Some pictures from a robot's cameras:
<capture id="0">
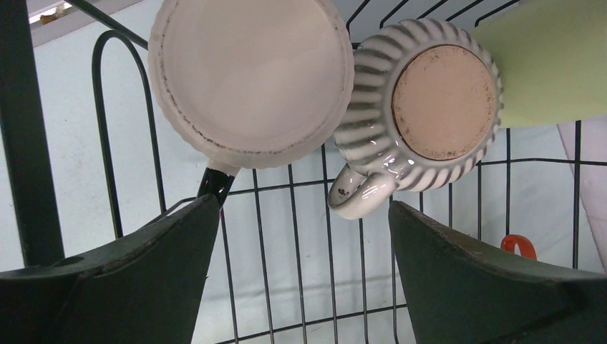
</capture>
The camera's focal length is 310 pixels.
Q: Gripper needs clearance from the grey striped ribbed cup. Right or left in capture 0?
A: left
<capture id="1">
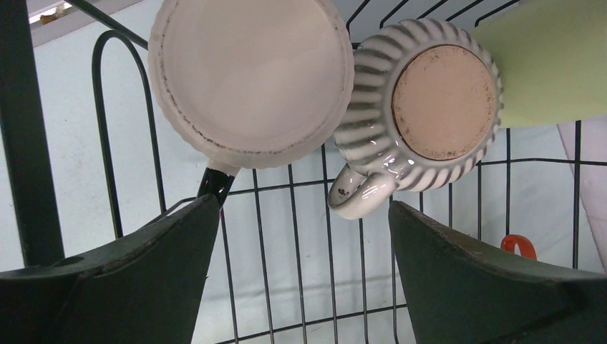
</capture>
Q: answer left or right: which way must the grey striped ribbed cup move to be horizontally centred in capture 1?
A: left
